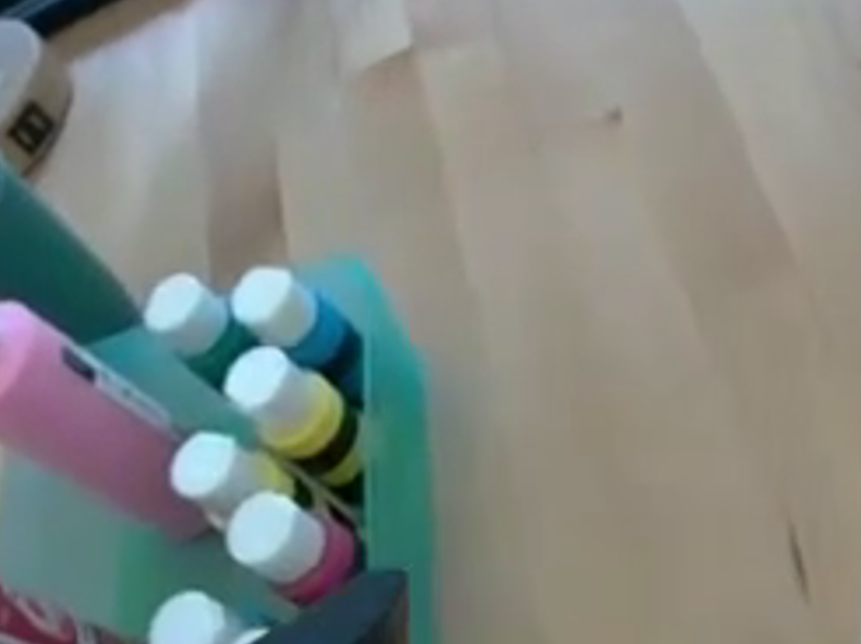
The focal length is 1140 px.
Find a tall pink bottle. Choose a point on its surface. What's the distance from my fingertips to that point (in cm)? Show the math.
Where the fingertips would meet: pixel (637, 622), depth: about 11.0 cm
Tall pink bottle: pixel (19, 383), depth: about 42.3 cm
Forward = object depth - fingertip depth = 42.3 - 11.0 = 31.3 cm
Right of the fingertips: about -20.2 cm
Down from the fingertips: about -3.5 cm
Straight-line distance = sqrt(forward^2 + right^2 + down^2) = sqrt(31.3^2 + (-20.2)^2 + (-3.5)^2) = 37.4 cm
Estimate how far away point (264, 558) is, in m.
0.39
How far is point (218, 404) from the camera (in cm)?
52.1
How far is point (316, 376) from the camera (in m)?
0.44
